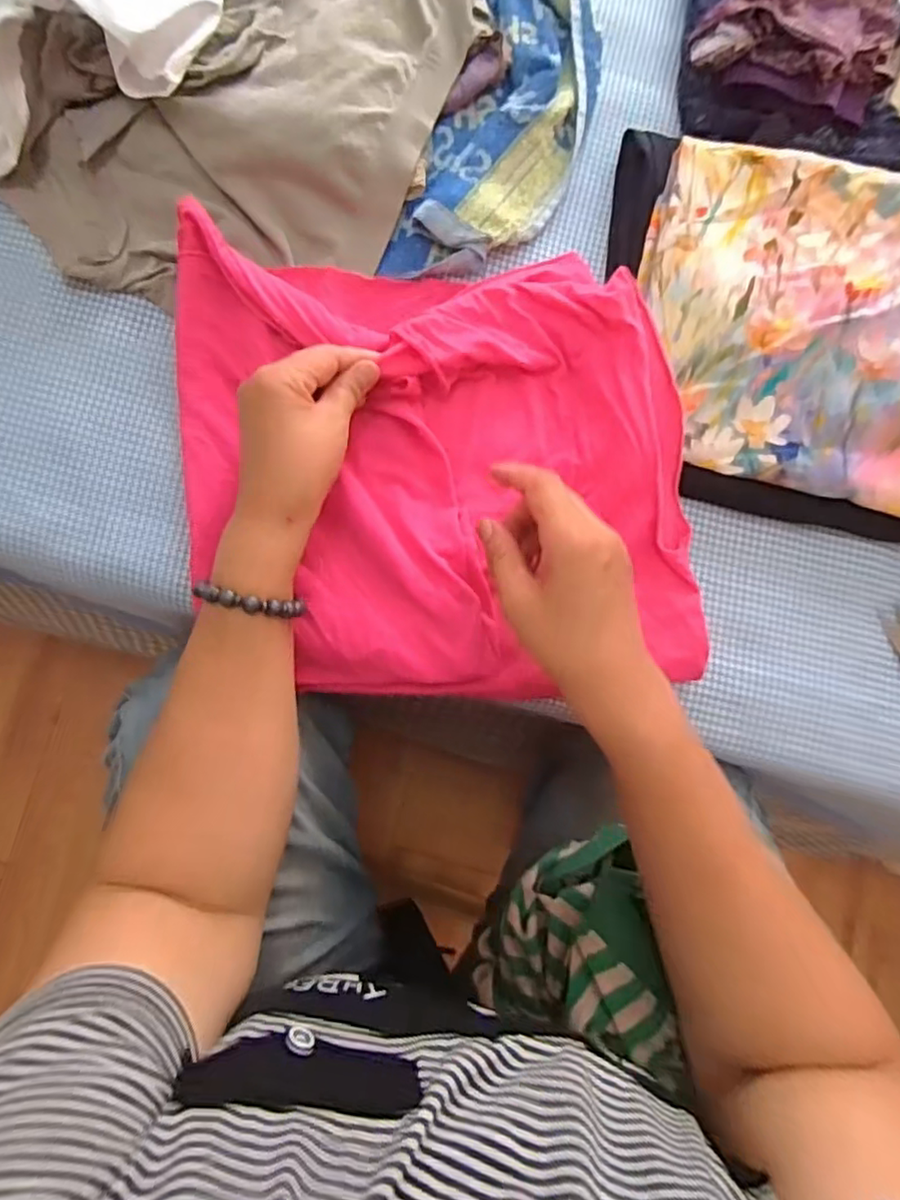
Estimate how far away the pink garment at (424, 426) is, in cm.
39.8
